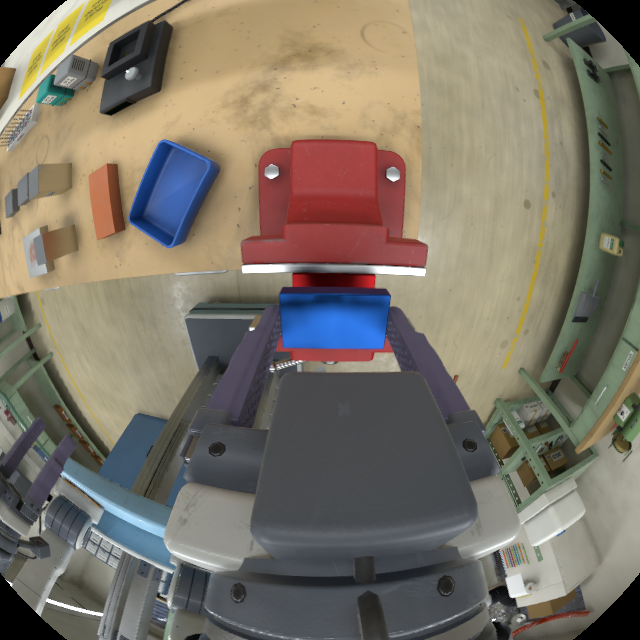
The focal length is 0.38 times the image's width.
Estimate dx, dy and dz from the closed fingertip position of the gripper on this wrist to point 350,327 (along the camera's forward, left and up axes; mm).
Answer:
(-10, -10, -7)

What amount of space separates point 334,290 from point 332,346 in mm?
38

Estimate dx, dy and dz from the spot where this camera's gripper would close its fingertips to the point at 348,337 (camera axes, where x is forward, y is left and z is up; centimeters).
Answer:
(-0.7, -0.9, -1.4)

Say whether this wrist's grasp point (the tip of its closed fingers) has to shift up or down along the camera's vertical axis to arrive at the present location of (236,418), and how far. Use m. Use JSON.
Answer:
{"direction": "down", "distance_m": 0.036}

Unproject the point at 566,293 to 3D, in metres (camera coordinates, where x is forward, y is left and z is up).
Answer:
(1.115, -1.756, 0.189)

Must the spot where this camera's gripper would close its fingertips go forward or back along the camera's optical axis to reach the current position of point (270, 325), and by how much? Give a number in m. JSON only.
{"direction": "back", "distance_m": 0.030}

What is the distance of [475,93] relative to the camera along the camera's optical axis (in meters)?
0.671

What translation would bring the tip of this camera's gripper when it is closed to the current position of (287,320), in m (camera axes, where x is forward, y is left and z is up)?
(-0.011, 0.030, -0.003)

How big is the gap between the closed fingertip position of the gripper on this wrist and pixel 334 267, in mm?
37

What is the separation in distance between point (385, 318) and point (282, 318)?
66 millimetres

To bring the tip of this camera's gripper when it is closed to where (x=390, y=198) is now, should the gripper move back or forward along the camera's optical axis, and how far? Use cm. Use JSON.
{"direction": "forward", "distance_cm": 8.2}

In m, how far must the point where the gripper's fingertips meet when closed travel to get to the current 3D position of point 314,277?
0.048

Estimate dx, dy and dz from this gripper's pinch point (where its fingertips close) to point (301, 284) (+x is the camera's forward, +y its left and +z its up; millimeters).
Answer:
(35, 25, 27)

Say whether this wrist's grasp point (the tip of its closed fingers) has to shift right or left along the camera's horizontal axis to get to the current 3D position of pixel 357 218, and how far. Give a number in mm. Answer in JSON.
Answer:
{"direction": "right", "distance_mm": 20}

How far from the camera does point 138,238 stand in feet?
0.928

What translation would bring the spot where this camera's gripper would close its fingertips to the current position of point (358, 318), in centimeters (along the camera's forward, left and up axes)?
(-1.3, -1.5, -0.1)

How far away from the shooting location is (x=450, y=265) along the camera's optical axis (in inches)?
43.28

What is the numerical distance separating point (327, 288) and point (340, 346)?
0.040 meters

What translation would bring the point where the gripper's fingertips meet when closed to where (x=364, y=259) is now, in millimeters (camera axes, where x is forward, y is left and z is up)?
(6, -23, 42)

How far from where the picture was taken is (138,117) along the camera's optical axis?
19.8 centimetres
